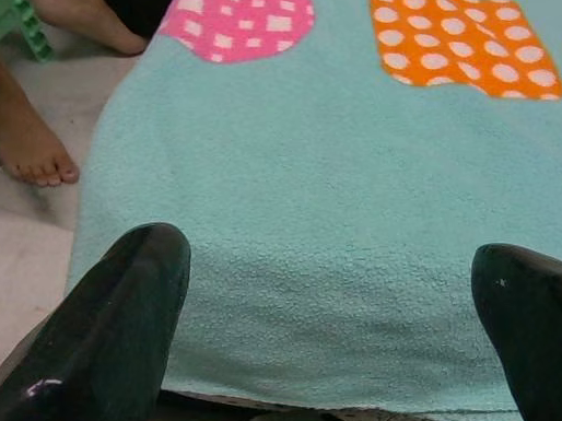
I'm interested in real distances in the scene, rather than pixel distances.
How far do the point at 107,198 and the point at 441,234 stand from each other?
0.526 ft

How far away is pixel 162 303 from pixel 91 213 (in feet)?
0.487

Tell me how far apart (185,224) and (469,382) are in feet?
0.500

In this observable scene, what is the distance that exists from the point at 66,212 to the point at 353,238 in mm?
692

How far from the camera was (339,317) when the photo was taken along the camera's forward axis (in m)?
0.197

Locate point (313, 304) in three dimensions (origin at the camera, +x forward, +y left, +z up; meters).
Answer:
(0.196, -0.014, -0.042)

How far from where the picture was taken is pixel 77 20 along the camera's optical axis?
0.881 meters

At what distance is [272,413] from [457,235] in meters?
0.175

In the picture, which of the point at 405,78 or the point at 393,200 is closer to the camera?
the point at 393,200

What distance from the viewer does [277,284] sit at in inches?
7.70

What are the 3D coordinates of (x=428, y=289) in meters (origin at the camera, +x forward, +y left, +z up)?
(0.197, -0.067, -0.036)

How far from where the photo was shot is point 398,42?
0.322m

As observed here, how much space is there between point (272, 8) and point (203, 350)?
0.804ft

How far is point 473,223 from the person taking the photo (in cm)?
21.7

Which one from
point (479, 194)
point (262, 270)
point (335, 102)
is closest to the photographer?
point (262, 270)

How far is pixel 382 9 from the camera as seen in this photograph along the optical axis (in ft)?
1.136

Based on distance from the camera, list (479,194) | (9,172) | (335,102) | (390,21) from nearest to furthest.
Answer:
(479,194), (335,102), (390,21), (9,172)

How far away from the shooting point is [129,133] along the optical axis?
23.6 centimetres

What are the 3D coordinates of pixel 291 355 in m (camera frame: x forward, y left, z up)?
(0.206, -0.005, -0.068)

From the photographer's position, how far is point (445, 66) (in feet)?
1.004

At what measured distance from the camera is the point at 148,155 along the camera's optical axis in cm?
22.9

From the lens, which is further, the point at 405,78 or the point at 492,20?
the point at 492,20

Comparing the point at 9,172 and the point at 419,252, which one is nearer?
the point at 419,252
